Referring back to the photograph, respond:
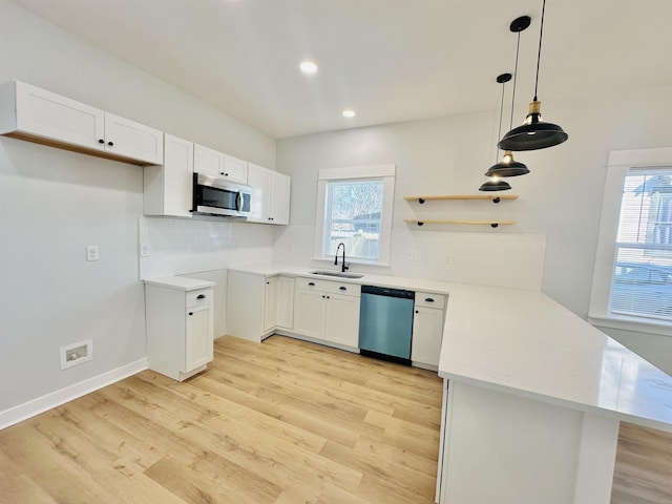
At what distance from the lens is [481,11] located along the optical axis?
167 cm

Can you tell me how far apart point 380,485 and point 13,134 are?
124 inches

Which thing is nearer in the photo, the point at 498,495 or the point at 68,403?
the point at 498,495

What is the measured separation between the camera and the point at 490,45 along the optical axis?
198 cm

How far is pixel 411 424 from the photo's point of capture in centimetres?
202

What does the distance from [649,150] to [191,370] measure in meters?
4.67

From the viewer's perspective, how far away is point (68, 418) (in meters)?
1.92

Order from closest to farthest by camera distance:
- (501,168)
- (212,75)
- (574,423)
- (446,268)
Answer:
(574,423)
(501,168)
(212,75)
(446,268)

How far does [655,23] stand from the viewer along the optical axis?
1.74 meters

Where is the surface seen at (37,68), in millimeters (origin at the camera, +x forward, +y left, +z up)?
(1879, 2111, 1295)

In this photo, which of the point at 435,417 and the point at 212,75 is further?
the point at 212,75

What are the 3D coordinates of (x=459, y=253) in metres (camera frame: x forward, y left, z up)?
(3.14, -1.46, -0.02)

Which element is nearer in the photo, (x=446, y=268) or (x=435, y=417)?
(x=435, y=417)

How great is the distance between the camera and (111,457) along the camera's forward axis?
1.62 m

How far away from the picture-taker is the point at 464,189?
3.12 meters

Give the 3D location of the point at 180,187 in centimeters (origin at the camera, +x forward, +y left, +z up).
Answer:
(254, 149, 62)

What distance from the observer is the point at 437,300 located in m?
2.76

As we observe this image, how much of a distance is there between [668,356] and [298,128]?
469 centimetres

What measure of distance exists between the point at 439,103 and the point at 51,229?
3.66 meters

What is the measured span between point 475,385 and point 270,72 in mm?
2842

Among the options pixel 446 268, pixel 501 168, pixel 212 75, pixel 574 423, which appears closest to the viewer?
pixel 574 423

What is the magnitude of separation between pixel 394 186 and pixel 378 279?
1.24 meters

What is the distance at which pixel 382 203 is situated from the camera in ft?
11.5
